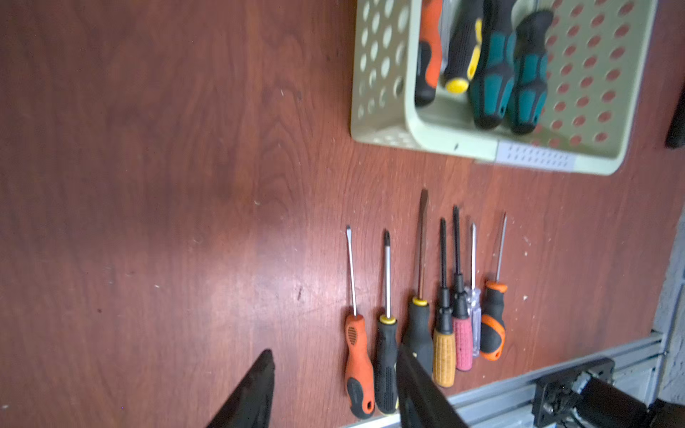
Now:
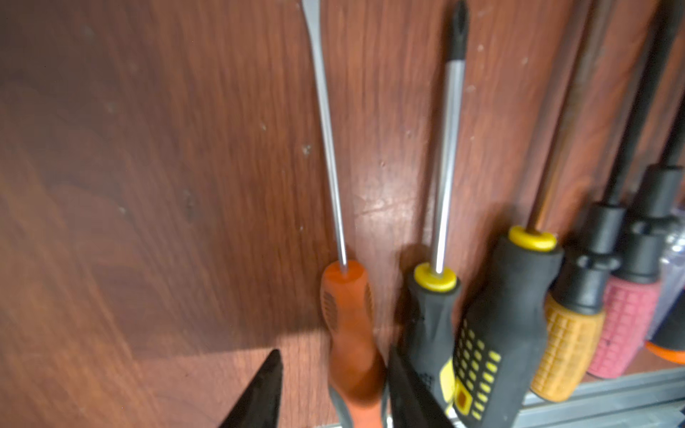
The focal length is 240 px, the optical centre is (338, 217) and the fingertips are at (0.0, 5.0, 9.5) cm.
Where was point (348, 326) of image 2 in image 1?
[360, 342]
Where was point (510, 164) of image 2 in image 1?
[408, 274]
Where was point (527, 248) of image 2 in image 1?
[418, 305]
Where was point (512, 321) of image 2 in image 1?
[418, 336]
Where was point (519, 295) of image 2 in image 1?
[418, 324]
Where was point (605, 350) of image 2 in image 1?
[460, 354]
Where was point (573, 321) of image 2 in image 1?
[443, 338]
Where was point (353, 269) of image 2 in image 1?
[357, 316]
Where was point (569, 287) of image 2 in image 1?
[440, 323]
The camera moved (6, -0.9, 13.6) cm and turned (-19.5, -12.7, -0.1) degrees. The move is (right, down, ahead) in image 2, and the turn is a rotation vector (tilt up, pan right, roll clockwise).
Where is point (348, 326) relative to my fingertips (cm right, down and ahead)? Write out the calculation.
Match in image 1: (360, 342)
Lens distortion: small, but non-square pixels can throw off triangulation
Depth by eye ≈ 8.2 cm
Right of the camera ≈ 0.3 cm
Down from the camera ≈ 3.5 cm
From the fingertips = (right, down, depth) - fingertips = (0.3, 3.5, 8.2) - (0.0, 5.0, 9.5) = (0.3, -1.5, -1.3) cm
Between the fingers? no
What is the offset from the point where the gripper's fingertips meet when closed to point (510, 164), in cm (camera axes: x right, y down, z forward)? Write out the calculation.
Match in image 1: (408, 274)
Lens distortion: small
Without the rotation = (408, 274) rotated by (19.5, 12.7, 0.1) degrees = (469, 192)
Parallax in x = 469 - 510 = -41 px
Pixels from centre = 469 - 338 = 131 px
Depth = (focal length · move right - pixels from centre · move ahead) / parallax = (240 · 6 - 131 · 13.6) / (-41) = (1440 - 1781.6) / (-41) = -341.6 / (-41) = 8.3 cm
Right of the camera = (x - centre x) · depth / focal length = (510 - 338) · 8.3 / 240 = 5.9 cm
Down from the camera = (y - centre y) · depth / focal length = (164 - 217) · 8.3 / 240 = -1.8 cm
From the fingertips = (right, down, depth) - fingertips = (5.9, -1.8, 8.3) - (0.0, 5.0, 9.5) = (5.9, -6.8, -1.2) cm
Between the fingers? no
